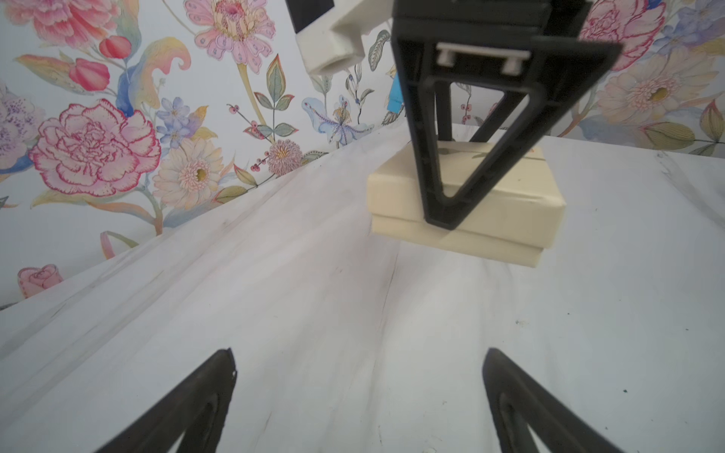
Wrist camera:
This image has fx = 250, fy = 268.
Is the separation between the point at column 205, row 413 and the camera under 0.045m? (Y/N)
Answer:
N
Is the separation between the point at column 213, row 272 and the camera under 0.55m? (Y/N)
Answer:
Y
Is the separation between the point at column 99, row 343 and the camera under 0.18m? (Y/N)
Answer:
N
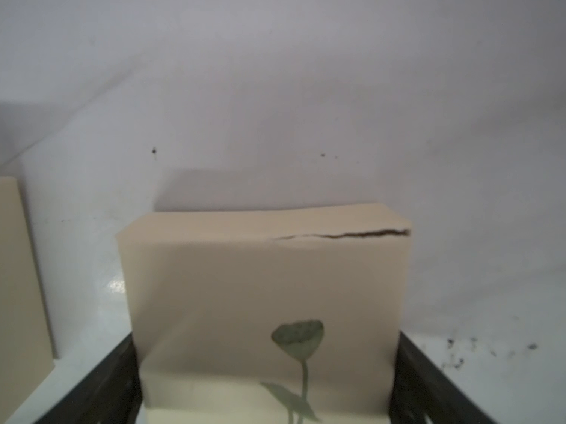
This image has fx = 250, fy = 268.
Is the separation between the point at column 480, row 137 and the camera under 0.2m? (Y/N)
Answer:
Y
Is the separation between the point at column 97, row 195 and the camera under 0.04m? (Y/N)
Answer:
N
Is the separation between the point at column 460, row 288 and the camera under 0.2m? (Y/N)
Answer:
Y
